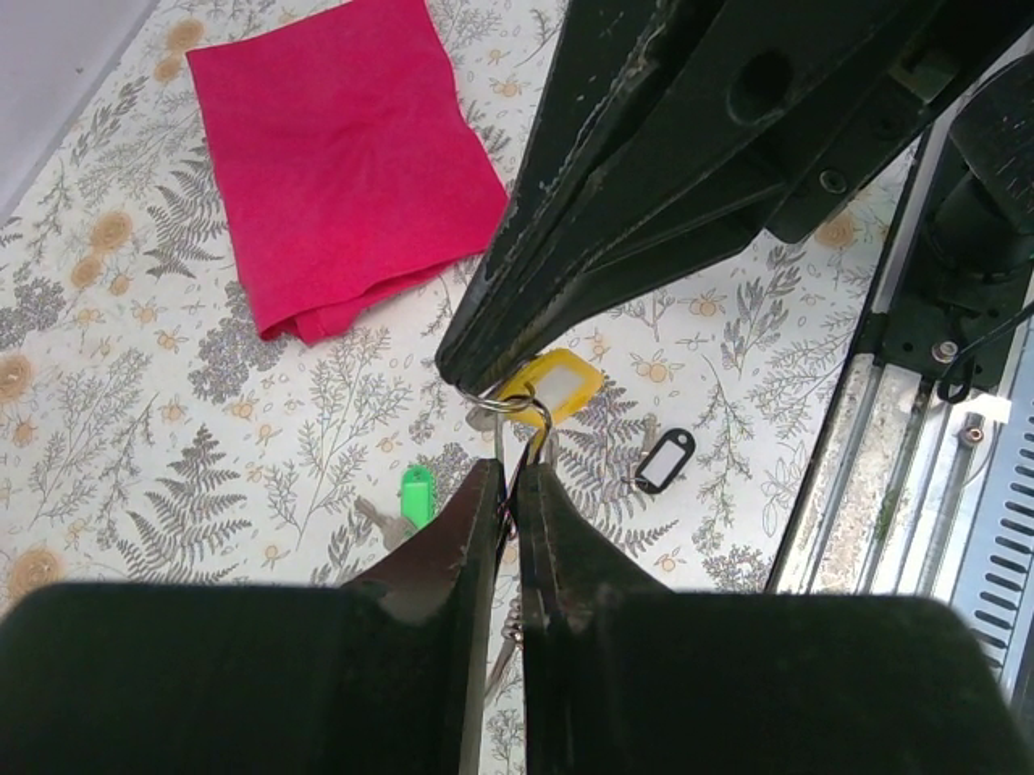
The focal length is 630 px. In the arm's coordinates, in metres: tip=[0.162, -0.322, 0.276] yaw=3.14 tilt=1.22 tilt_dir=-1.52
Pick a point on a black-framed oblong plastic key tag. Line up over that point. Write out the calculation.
Black-framed oblong plastic key tag: pixel (658, 469)
Going straight down, the gripper lands at: (573, 565)
Gap right in the image ≈ 0.056 m
Gap up in the image ≈ 0.058 m
Image right, in the arm's axes = (cos(yaw), sin(yaw)) = (cos(3.14), sin(3.14)) = (-1.000, 0.002)
Image up, in the arm's axes = (-sin(yaw), cos(yaw)) = (-0.002, -1.000)
Move = gap right · image right + gap up · image up = 0.056 · (-1.000, 0.002) + 0.058 · (-0.002, -1.000) = (-0.056, -0.058) m
Target = tip + move = (0.162, -0.322) + (-0.056, -0.058) = (0.106, -0.380) m
Distance to move = √((-0.056)² + (-0.058)²) = 0.081 m
Lined up before moving (within 0.02 m)? 0.081 ≥ 0.02, so no
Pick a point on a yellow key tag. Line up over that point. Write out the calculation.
Yellow key tag: pixel (566, 383)
Going straight down, the gripper lands at: (573, 565)
Gap right in the image ≈ 0.016 m
Gap up in the image ≈ 0.021 m
Image right, in the arm's axes = (cos(yaw), sin(yaw)) = (cos(3.14), sin(3.14)) = (-1.000, 0.002)
Image up, in the arm's axes = (-sin(yaw), cos(yaw)) = (-0.002, -1.000)
Move = gap right · image right + gap up · image up = 0.016 · (-1.000, 0.002) + 0.021 · (-0.002, -1.000) = (-0.016, -0.021) m
Target = tip + move = (0.162, -0.322) + (-0.016, -0.021) = (0.146, -0.343) m
Distance to move = √((-0.016)² + (-0.021)²) = 0.026 m
Lined up before moving (within 0.02 m)? 0.026 ≥ 0.02, so no
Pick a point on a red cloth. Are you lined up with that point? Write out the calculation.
Red cloth: pixel (357, 181)
Going straight down, the gripper lands at: (573, 565)
Gap right in the image ≈ -0.156 m
Gap up in the image ≈ 0.287 m
Image right, in the arm's axes = (cos(yaw), sin(yaw)) = (cos(3.14), sin(3.14)) = (-1.000, 0.002)
Image up, in the arm's axes = (-sin(yaw), cos(yaw)) = (-0.002, -1.000)
Move = gap right · image right + gap up · image up = -0.156 · (-1.000, 0.002) + 0.287 · (-0.002, -1.000) = (0.155, -0.287) m
Target = tip + move = (0.162, -0.322) + (0.155, -0.287) = (0.317, -0.609) m
Distance to move = √(0.155² + (-0.287)²) = 0.326 m
Lined up (within 0.02 m)? 0.326 ≥ 0.02, so no
